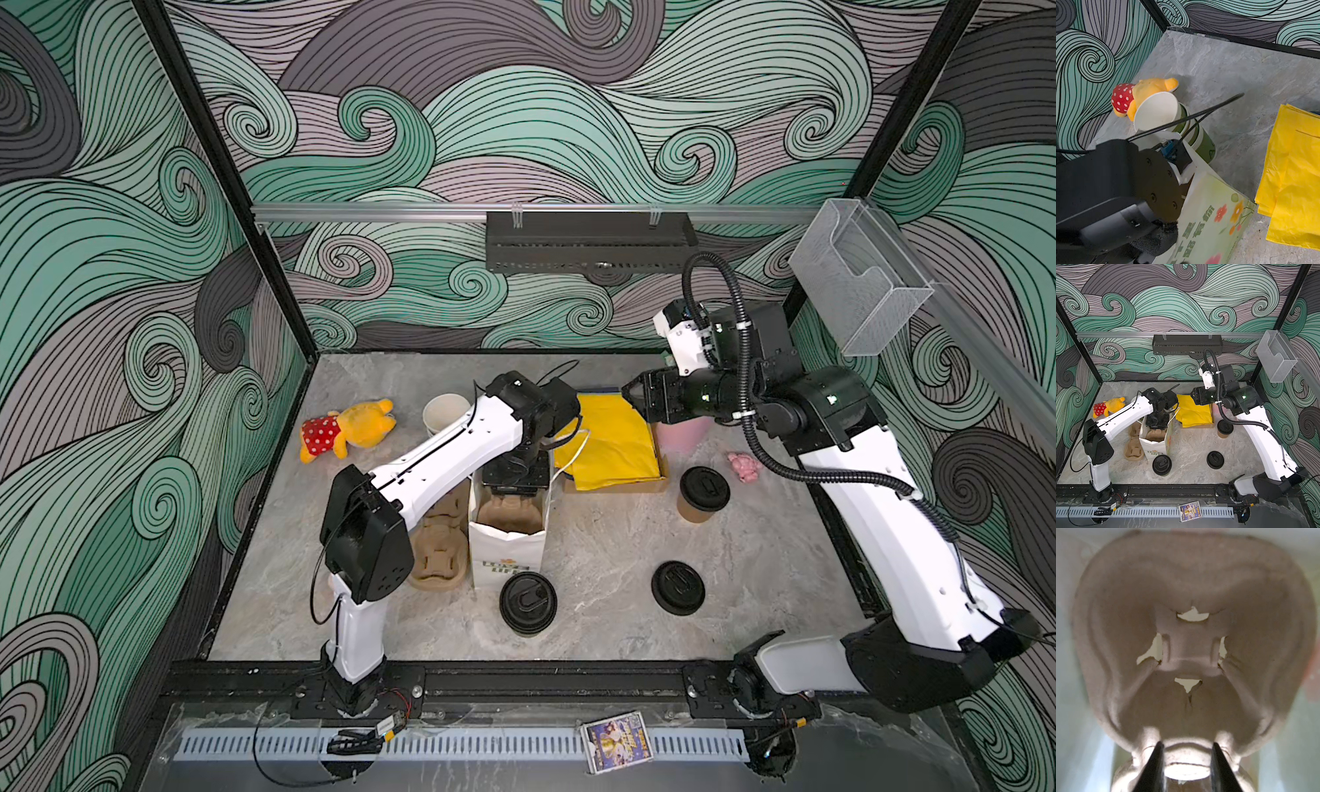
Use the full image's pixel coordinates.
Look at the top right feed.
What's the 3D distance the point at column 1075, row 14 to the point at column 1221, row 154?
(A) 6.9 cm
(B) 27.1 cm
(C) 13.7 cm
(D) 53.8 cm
D
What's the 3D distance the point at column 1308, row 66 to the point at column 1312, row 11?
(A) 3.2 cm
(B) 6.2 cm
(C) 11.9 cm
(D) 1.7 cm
C
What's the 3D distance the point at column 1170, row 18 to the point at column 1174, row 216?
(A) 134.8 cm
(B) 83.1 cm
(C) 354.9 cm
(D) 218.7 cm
B
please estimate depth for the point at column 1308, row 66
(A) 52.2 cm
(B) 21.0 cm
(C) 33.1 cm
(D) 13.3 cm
A
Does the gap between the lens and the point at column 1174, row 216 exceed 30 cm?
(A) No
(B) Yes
A
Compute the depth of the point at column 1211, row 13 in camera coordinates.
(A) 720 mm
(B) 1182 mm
A
